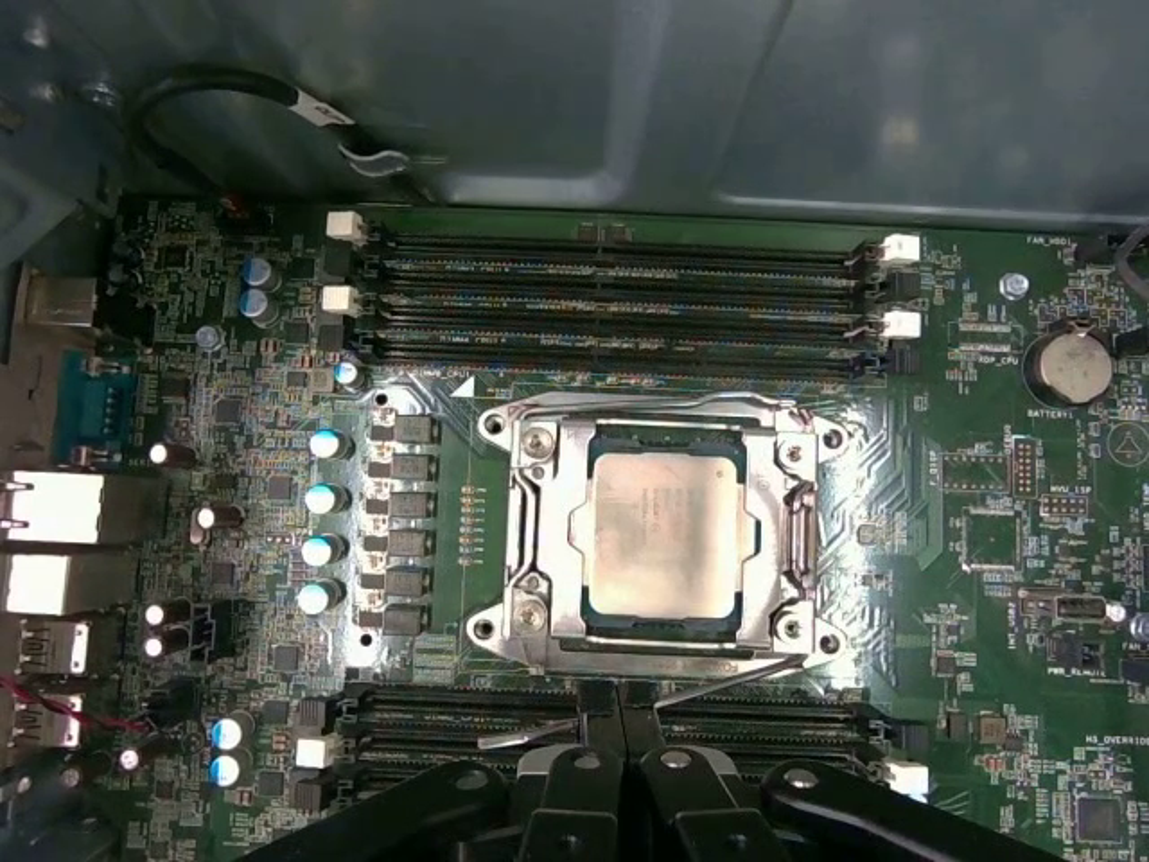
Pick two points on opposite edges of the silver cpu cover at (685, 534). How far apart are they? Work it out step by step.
Physical span ≈ 8.2 cm
Opposite edges: (509, 533), (816, 536)
Apparent span = √((816 − 509)² + (536 − 533)²) = 307 px
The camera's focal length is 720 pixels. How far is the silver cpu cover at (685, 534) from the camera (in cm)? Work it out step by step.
Depth = focal length × physical span ÷ apparent span = 720 × 8.2 ÷ 307 = 19.2 cm
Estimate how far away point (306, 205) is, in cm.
20.4
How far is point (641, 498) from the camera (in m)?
0.189
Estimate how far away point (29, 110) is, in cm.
14.0
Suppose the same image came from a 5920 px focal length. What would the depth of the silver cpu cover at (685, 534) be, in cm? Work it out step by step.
Depth = focal length × physical span ÷ apparent span = 5920 × 8.2 ÷ 307 = 158.1 cm
